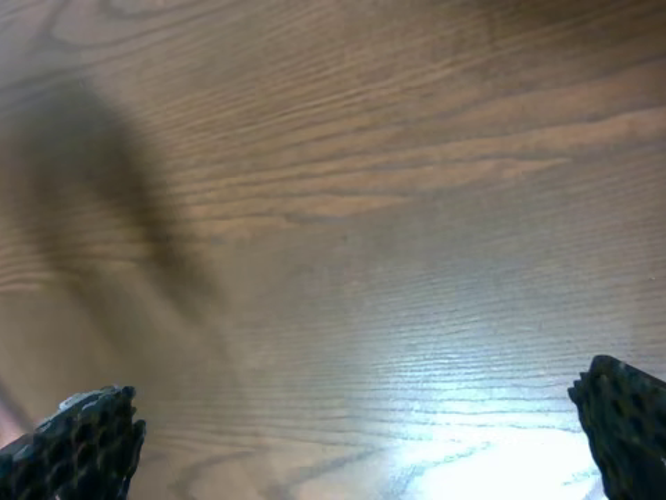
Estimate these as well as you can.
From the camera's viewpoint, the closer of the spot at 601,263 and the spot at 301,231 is the spot at 601,263.
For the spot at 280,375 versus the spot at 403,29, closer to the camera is the spot at 403,29.
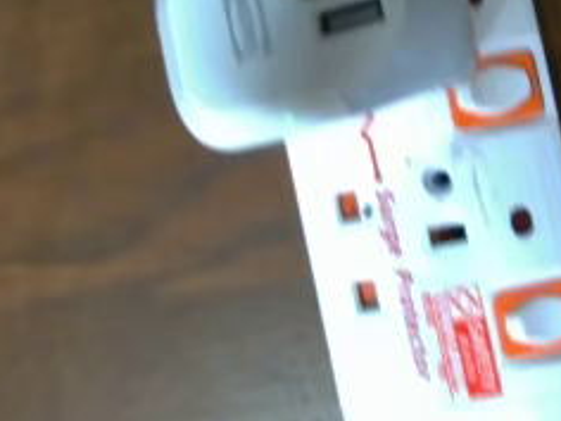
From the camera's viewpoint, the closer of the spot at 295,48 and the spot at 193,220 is the spot at 295,48.
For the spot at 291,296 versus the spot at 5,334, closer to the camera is the spot at 291,296.
